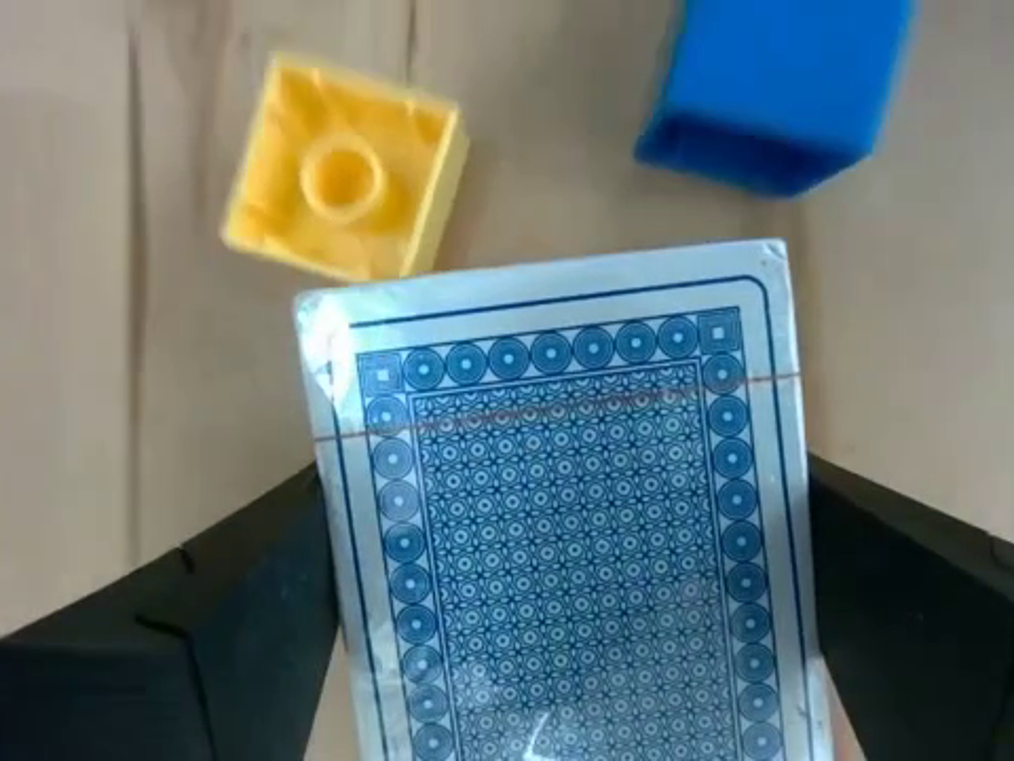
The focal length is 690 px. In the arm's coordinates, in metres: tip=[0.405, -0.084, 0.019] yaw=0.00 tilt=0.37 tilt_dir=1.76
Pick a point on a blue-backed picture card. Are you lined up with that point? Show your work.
Blue-backed picture card: pixel (571, 529)
Spot straight below the gripper: (580, 492)
Error right in the image: about -0.002 m
Error up in the image: about -0.002 m
Image right, in the arm's axes = (cos(yaw), sin(yaw)) = (cos(0.00), sin(0.00)) = (1.000, 0.000)
Image up, in the arm's axes = (-sin(yaw), cos(yaw)) = (0.000, 1.000)
Move = error right * image right + error up * image up = -0.002 * (1.000, 0.000) + (-0.002) * (0.000, 1.000) = (-0.002, -0.002) m
Goal = tip + move = (0.405, -0.084) + (-0.002, -0.002) = (0.403, -0.086) m
Length of the move = sqrt((-0.002)^2 + (-0.002)^2) = 0.003 m
Lined up (within 0.02 m)? 0.003 < 0.02, so yes
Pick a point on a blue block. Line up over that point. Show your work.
Blue block: pixel (772, 85)
Spot straight below the gripper: (580, 492)
Error right in the image: about 0.027 m
Error up in the image: about 0.060 m
Image right, in the arm's axes = (cos(yaw), sin(yaw)) = (cos(0.00), sin(0.00)) = (1.000, 0.000)
Image up, in the arm's axes = (-sin(yaw), cos(yaw)) = (0.000, 1.000)
Move = error right * image right + error up * image up = 0.027 * (1.000, 0.000) + 0.060 * (0.000, 1.000) = (0.027, 0.060) m
Goal = tip + move = (0.405, -0.084) + (0.027, 0.060) = (0.432, -0.024) m
Length of the move = sqrt(0.027^2 + 0.060^2) = 0.066 m
Lined up before moving (within 0.02 m)? 0.066 >= 0.02, so no
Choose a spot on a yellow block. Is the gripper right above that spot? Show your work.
Yellow block: pixel (345, 195)
Spot straight below the gripper: (580, 492)
Error right in the image: about -0.039 m
Error up in the image: about 0.048 m
Image right, in the arm's axes = (cos(yaw), sin(yaw)) = (cos(0.00), sin(0.00)) = (1.000, 0.000)
Image up, in the arm's axes = (-sin(yaw), cos(yaw)) = (0.000, 1.000)
Move = error right * image right + error up * image up = -0.039 * (1.000, 0.000) + 0.048 * (0.000, 1.000) = (-0.039, 0.048) m
Goal = tip + move = (0.405, -0.084) + (-0.039, 0.048) = (0.366, -0.036) m
Length of the move = sqrt((-0.039)^2 + 0.048^2) = 0.062 m
Lined up (within 0.02 m)? 0.062 >= 0.02, so no
